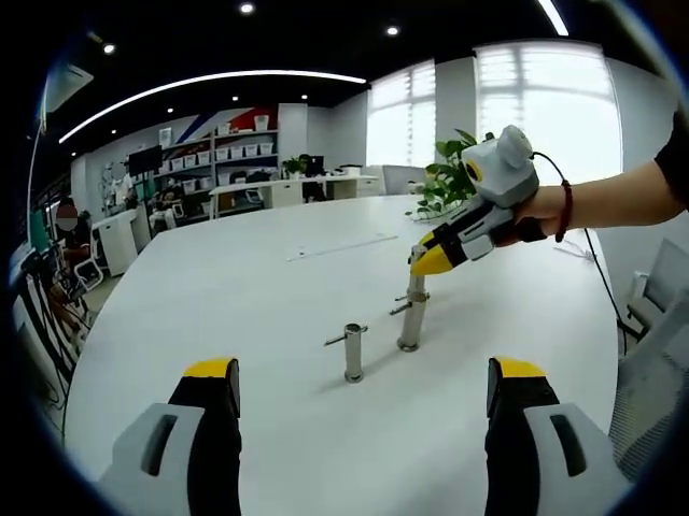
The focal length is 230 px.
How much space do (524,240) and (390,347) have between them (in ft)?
0.68

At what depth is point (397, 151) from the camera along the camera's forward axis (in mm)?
3498

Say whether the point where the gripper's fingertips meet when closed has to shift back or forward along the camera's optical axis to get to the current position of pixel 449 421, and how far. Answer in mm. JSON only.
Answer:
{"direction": "forward", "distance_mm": 30}

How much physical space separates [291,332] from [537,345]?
313 millimetres

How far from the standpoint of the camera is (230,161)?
4091mm

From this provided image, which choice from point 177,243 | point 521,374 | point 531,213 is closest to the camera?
point 521,374

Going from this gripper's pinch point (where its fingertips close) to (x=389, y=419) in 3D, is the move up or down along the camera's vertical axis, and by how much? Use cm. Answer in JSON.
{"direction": "down", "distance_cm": 7.2}

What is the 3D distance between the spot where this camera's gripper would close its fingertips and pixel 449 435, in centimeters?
10.9

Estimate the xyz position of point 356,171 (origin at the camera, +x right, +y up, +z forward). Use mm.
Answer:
(-27, 1573, 3788)

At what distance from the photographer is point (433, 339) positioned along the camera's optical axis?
244 mm

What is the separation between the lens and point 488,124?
6.525 feet

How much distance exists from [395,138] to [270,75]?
9.933 feet

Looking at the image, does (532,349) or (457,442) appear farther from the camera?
(532,349)

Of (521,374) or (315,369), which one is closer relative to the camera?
(521,374)

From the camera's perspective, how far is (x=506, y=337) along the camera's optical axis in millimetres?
234

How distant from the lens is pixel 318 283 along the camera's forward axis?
14.25 inches

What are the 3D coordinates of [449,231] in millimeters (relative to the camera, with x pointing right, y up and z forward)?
(111, 36, 261)

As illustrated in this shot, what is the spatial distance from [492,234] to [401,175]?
1.64 metres

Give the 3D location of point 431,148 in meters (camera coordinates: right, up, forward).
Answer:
(1.039, 1.606, 2.866)

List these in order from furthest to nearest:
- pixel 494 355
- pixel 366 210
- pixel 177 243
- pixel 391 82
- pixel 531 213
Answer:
pixel 391 82 → pixel 366 210 → pixel 177 243 → pixel 494 355 → pixel 531 213

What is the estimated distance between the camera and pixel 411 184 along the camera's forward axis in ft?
5.48

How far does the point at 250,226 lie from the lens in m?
0.69

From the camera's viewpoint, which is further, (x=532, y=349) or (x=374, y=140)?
(x=374, y=140)

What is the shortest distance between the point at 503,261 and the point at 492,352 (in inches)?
12.43

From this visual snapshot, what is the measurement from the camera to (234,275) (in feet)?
1.24

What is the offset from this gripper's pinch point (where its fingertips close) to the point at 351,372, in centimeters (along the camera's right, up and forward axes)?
(-1.0, -4.2, 7.3)

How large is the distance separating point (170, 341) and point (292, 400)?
0.19 meters
